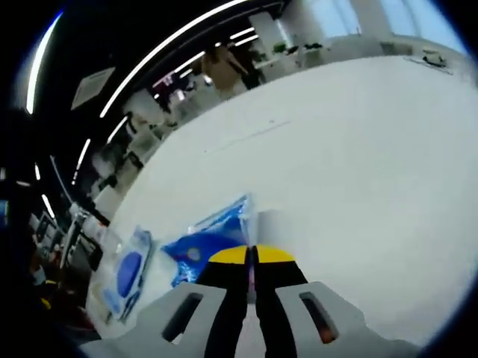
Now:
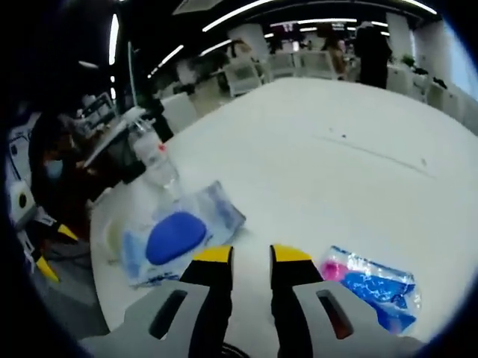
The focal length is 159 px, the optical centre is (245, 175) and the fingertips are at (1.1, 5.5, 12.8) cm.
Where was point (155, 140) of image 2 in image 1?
[95, 220]
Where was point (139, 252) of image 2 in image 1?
[114, 296]
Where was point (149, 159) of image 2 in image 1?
[96, 234]
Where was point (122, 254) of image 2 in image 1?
[107, 304]
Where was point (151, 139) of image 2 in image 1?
[92, 219]
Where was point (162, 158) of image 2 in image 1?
[104, 230]
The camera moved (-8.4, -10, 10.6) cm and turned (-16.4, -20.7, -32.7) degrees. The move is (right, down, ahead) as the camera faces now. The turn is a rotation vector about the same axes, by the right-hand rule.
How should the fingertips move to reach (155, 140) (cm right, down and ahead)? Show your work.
In image 1: (95, 220)
Lens distortion: too large to triangulate
Depth by eye ≈ 24.5 cm
Right of the camera ≈ -16.0 cm
Down from the camera ≈ -6.2 cm
From the fingertips = (right, down, depth) - fingertips = (-16.0, -6.2, 24.5) - (1.1, 5.5, 12.8) = (-17.1, -11.7, 11.7) cm
If I closed now, would that point be between the fingertips? no
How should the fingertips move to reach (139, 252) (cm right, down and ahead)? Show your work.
In image 1: (114, 296)
Lens distortion: too large to triangulate
Depth by eye ≈ 18.1 cm
Right of the camera ≈ -16.3 cm
Down from the camera ≈ 11.8 cm
From the fingertips = (right, down, depth) - fingertips = (-16.3, 11.8, 18.1) - (1.1, 5.5, 12.8) = (-17.4, 6.3, 5.3) cm
If I closed now, would that point be between the fingertips? no
